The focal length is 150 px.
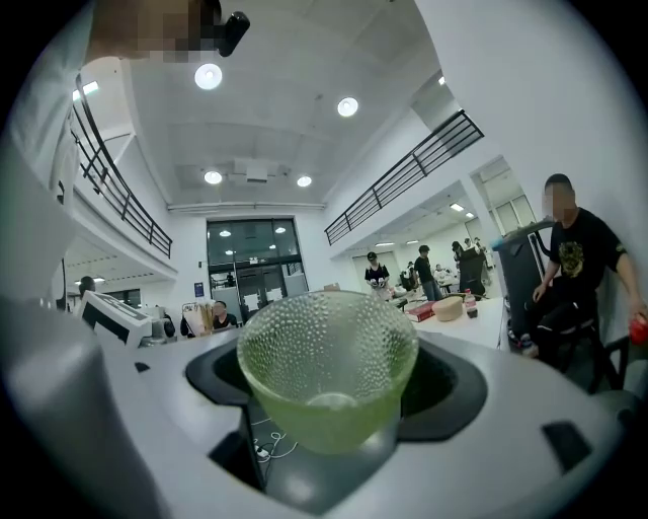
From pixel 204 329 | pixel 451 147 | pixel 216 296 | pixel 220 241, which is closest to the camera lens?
pixel 451 147

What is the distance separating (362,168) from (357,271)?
14.607ft

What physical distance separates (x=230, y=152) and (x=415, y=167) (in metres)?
5.371

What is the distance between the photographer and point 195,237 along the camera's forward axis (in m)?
4.360

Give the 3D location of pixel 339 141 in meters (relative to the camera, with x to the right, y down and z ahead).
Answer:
(0.386, -3.950, 4.546)

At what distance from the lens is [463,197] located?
3.322m

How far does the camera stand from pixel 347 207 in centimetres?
554.1

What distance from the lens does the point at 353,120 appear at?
380.3 cm

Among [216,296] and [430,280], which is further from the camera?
[216,296]

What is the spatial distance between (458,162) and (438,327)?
3.210 meters

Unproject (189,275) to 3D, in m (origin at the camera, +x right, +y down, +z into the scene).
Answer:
(-4.522, 0.639, 3.941)

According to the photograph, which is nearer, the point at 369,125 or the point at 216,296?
the point at 369,125

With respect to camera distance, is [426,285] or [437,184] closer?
[437,184]

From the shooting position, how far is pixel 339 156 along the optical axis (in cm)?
510.6

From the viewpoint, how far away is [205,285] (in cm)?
411.9

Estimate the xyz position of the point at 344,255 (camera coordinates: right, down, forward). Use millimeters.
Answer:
(759, 14, 7058)

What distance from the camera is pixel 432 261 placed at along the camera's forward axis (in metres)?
6.516

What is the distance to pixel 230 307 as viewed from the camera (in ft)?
15.056

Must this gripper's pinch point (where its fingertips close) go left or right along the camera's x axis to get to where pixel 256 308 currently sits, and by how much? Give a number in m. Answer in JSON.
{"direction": "left", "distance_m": 2.565}

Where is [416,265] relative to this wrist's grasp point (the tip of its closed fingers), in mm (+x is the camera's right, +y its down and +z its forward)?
(2076, 169, 3182)

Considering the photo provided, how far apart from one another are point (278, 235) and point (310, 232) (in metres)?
1.359

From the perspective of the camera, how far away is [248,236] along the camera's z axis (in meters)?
5.640

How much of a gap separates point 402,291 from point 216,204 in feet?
28.947

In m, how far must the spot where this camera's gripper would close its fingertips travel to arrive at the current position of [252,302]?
5.823

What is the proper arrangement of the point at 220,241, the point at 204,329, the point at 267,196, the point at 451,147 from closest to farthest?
the point at 451,147 < the point at 204,329 < the point at 220,241 < the point at 267,196

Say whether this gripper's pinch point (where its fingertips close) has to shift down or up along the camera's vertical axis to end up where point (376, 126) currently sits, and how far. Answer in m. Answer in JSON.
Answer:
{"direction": "up", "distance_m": 3.795}

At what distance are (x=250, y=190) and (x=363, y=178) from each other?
4.148 m
